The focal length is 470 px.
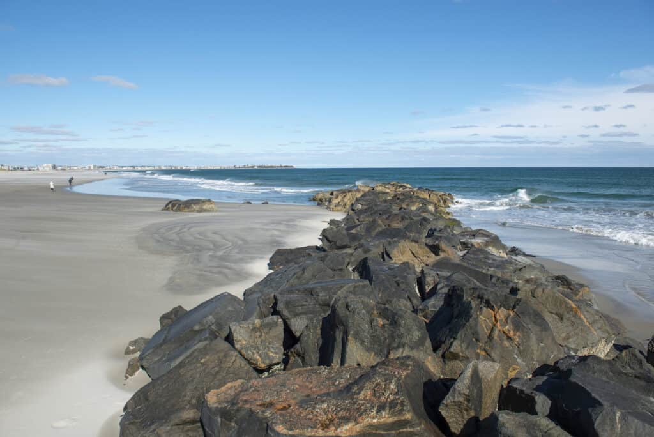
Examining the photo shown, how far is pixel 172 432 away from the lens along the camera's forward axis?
13.4 feet

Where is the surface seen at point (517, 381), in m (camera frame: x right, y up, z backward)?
(1.71, -1.46, -4.22)

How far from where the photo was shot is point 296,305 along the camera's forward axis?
5.95 metres

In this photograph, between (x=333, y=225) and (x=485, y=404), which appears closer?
(x=485, y=404)

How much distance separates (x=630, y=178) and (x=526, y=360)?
81840 millimetres

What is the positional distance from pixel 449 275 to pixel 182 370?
16.1 feet

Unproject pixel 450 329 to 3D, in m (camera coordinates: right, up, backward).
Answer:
(1.38, -1.24, -5.26)

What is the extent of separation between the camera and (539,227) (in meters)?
21.9

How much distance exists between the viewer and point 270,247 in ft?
46.3

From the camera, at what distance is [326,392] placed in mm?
3707

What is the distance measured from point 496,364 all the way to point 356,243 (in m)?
8.34

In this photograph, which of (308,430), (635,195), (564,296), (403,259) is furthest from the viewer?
(635,195)

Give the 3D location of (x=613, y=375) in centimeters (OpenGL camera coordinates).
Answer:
(267, -146, -440)

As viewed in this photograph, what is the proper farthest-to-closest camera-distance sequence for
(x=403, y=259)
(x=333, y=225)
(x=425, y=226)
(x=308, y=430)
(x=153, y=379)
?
(x=333, y=225) → (x=425, y=226) → (x=403, y=259) → (x=153, y=379) → (x=308, y=430)

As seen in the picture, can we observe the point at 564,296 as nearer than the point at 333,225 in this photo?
Yes

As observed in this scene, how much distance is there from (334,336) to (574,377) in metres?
2.16

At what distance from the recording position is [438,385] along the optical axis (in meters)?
4.31

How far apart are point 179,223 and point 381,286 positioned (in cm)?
1349

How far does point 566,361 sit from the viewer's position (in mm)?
4828

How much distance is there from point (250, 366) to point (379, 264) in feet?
14.3

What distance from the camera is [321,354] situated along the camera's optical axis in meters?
5.00

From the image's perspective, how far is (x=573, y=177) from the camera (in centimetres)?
7925

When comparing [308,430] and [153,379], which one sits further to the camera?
[153,379]
